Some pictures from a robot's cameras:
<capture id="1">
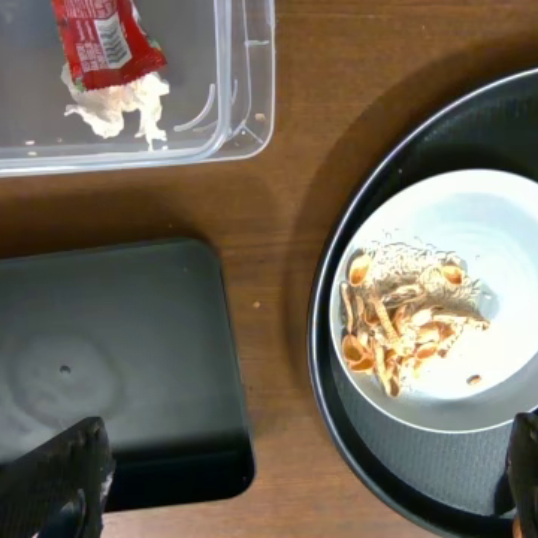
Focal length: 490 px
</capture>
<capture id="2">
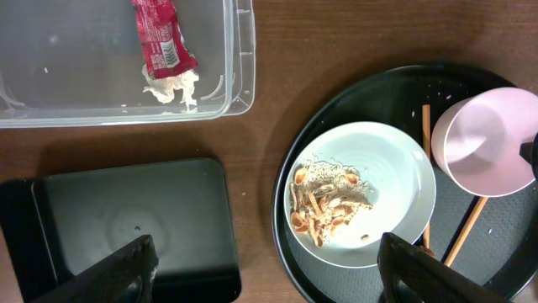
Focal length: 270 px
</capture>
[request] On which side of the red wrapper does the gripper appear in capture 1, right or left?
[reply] Right
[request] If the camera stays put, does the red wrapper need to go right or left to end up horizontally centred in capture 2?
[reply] Right
